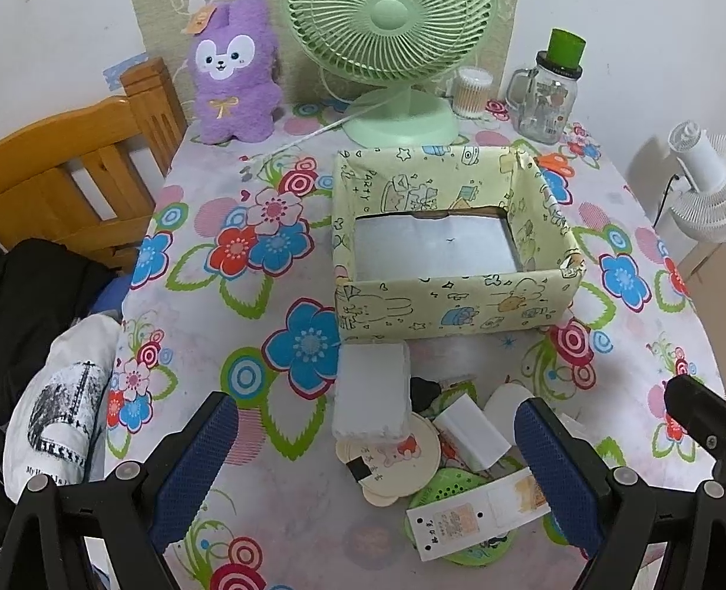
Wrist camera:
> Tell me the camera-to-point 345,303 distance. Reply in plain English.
The z-distance from the camera to point 345,303 is 26.1cm.
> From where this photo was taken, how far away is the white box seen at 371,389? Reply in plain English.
The white box seen at 371,389 sits 26.9cm from the camera.
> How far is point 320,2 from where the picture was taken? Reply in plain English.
Measured from the camera, point 320,2 is 25.9cm away.
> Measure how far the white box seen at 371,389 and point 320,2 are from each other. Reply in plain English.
Measured point to point, the white box seen at 371,389 and point 320,2 are 35.3cm apart.
